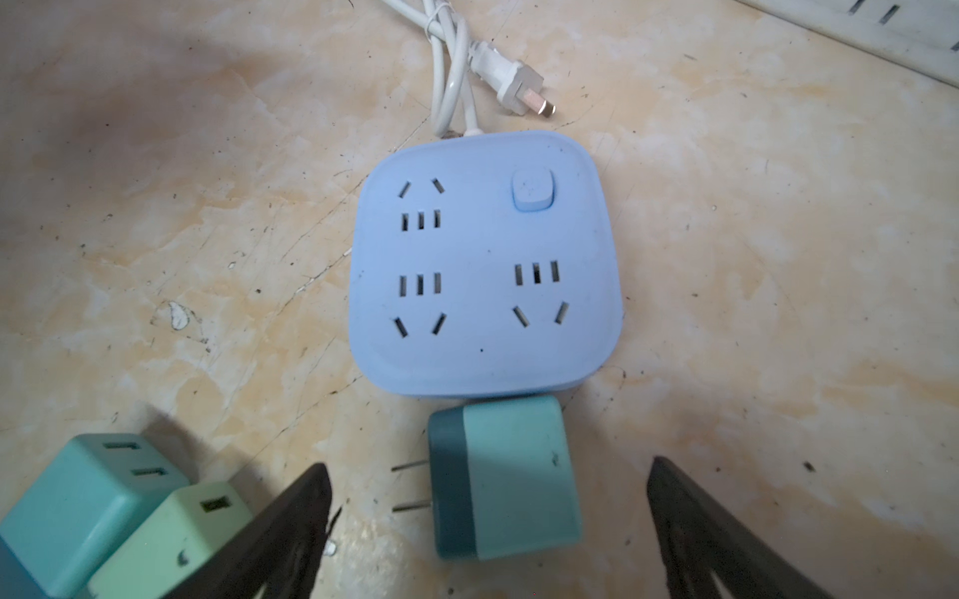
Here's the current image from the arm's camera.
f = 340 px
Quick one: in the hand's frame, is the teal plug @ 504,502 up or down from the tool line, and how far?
Down: 1.1 centimeters.
